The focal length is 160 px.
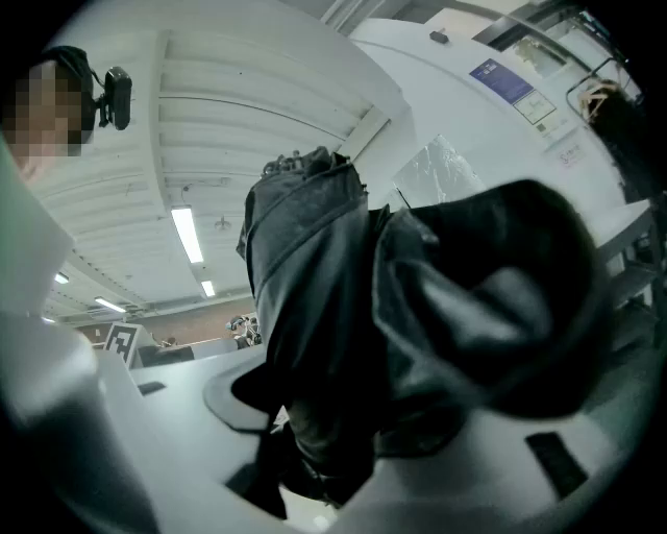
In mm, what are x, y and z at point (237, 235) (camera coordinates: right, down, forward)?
(-1609, -490, 2380)

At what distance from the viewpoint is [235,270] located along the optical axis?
11.698ft

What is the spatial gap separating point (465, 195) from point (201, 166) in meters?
2.138

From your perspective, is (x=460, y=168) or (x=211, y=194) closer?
(x=460, y=168)

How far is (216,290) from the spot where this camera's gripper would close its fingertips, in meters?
5.356

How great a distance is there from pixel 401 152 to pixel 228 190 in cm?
189.9

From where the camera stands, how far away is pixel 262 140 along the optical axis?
120.8 cm

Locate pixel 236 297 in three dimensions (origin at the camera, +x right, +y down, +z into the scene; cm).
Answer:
(-304.3, 104.5, 443.0)

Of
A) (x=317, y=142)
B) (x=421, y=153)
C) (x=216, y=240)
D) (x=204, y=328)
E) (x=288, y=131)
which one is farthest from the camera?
(x=204, y=328)

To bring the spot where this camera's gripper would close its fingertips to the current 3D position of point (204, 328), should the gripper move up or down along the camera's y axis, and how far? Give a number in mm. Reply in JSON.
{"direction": "down", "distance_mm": 1820}

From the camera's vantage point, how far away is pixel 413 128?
106.2cm

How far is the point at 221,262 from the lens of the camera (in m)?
2.900

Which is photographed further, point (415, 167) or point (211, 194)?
point (211, 194)

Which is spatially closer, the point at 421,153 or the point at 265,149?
the point at 421,153

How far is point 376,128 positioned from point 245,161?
4.540 ft

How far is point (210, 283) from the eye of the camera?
3.073m

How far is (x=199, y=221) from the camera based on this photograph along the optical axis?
1.715m

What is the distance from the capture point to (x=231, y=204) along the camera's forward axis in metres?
1.776

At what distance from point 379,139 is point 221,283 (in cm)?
471.6

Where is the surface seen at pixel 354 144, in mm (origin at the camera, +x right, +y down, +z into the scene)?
(240, -1332, 1495)

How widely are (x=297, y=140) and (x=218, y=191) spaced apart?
1062 millimetres

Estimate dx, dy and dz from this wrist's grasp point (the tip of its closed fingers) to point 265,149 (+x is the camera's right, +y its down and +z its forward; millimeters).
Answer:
(-682, -1217, 1211)

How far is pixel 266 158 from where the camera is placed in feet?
4.637

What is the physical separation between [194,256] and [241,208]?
3.290ft

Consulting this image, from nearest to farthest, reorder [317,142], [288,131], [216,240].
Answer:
[288,131] < [317,142] < [216,240]

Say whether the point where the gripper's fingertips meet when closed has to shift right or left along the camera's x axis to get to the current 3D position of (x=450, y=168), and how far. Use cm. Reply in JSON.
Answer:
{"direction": "right", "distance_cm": 66.2}

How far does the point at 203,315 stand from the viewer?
3.845m
